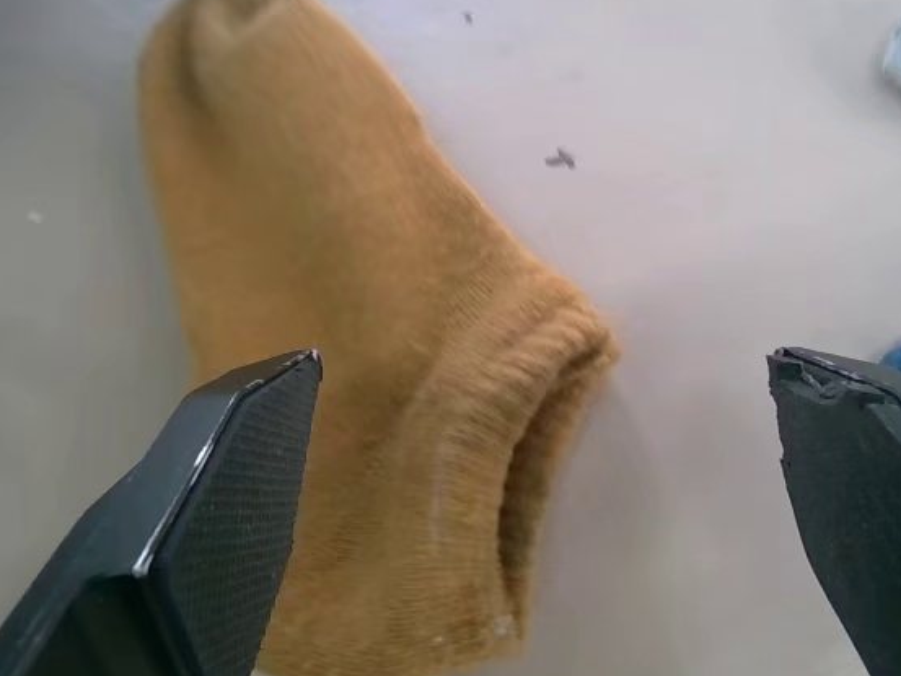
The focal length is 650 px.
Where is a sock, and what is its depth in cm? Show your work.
Pixel: (325, 228)
Edge pixels: (194, 360), (560, 278)
Size in pixels = sqrt((560 - 194)**2 + (360 - 278)**2) = 375 px
Physical size ~ 7.8 cm
Depth = focal length * physical size / size in pixels = 650 * 7.8 / 375 = 13.5 cm
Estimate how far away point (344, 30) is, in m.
0.158
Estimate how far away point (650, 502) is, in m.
0.129
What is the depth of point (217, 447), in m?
0.067
